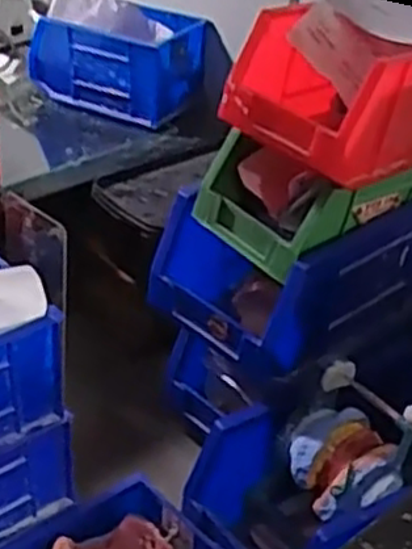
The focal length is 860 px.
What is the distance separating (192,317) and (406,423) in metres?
0.182

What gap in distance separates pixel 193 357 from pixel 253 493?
137mm

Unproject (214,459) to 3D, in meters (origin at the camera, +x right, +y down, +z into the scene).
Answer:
(0.007, 0.139, 0.636)

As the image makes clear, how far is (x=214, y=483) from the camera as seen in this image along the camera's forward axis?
2.118 feet

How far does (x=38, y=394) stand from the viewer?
20.73 inches

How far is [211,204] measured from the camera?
0.634 meters

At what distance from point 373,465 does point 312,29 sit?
0.962 ft

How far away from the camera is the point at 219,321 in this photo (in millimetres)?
647

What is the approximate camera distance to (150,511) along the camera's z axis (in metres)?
0.608

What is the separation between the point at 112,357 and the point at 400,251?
0.995ft

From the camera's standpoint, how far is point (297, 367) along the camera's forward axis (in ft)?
2.166

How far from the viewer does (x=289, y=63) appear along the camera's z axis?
0.608 meters

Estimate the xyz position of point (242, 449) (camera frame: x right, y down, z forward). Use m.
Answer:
(0.028, 0.133, 0.645)

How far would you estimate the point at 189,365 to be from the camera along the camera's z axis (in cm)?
75.7

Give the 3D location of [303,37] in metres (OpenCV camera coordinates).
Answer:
(0.063, -0.152, 0.593)

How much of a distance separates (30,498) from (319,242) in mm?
265

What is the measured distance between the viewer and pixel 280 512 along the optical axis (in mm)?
652
